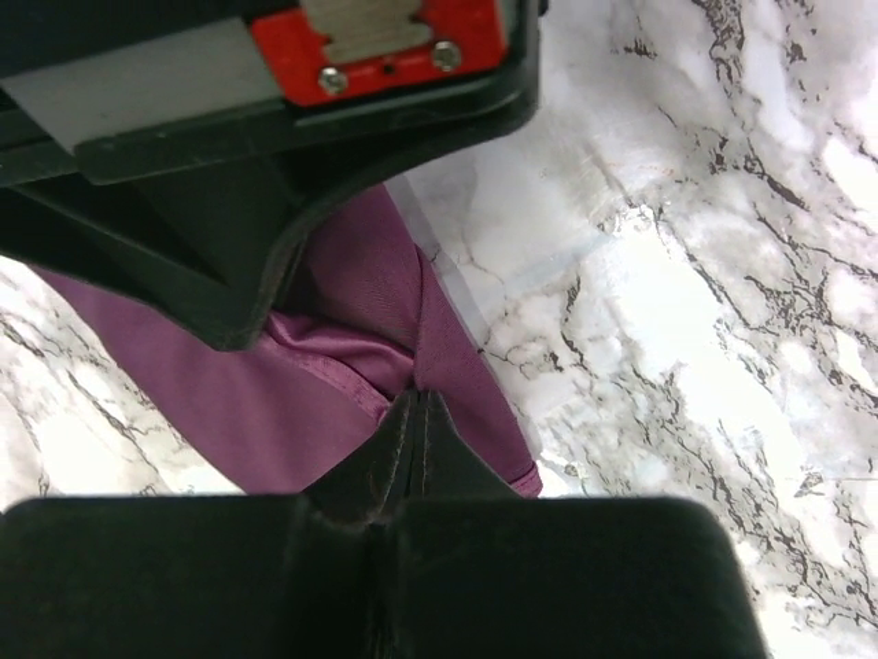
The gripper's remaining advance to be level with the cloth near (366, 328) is 0.02 meters.
